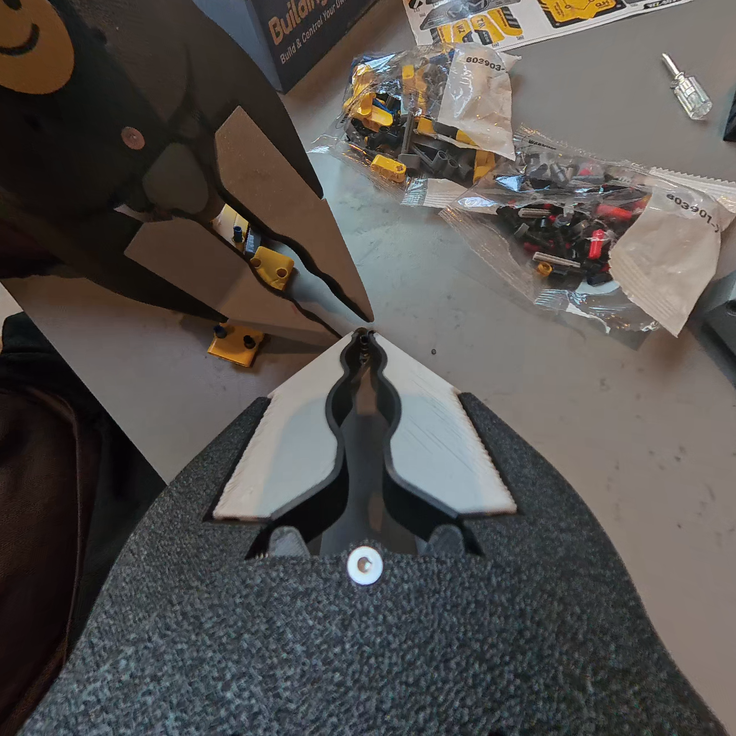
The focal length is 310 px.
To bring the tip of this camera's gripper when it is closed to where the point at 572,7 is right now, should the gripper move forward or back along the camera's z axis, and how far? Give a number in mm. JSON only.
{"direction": "forward", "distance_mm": 84}

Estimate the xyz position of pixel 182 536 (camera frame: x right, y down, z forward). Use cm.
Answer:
(-3.6, 3.2, 5.9)

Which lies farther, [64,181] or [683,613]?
[683,613]

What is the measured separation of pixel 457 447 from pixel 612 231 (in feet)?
0.52

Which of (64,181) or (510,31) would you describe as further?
(510,31)

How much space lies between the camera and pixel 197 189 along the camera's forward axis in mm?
115

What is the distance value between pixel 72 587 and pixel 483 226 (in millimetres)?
363

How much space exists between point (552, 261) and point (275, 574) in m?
0.19

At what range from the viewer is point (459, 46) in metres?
0.20

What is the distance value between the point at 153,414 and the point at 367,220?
0.579ft

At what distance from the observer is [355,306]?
0.15 meters

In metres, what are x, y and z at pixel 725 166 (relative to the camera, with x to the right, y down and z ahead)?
(0.202, -0.114, 0.175)

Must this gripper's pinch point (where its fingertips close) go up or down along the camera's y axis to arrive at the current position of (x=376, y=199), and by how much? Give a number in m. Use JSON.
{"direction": "up", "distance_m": 0.099}

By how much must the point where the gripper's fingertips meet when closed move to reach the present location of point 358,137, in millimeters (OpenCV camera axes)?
(-6, -143, 58)

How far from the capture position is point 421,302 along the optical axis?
17.7cm

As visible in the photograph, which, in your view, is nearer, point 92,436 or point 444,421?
point 444,421

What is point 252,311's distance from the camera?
133 millimetres

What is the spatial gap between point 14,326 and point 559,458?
533 mm

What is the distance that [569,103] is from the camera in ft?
0.68

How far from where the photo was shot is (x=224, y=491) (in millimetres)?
68

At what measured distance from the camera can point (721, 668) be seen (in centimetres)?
11.1

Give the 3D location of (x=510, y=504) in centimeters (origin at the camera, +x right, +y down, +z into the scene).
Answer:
(3.0, 2.9, 6.6)

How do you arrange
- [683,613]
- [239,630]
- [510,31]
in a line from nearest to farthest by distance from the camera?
1. [239,630]
2. [683,613]
3. [510,31]

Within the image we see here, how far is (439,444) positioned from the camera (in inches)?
3.13

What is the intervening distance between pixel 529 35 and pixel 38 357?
0.53m

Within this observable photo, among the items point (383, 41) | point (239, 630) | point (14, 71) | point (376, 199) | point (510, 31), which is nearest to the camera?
point (239, 630)

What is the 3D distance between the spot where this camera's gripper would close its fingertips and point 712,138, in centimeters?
23.8
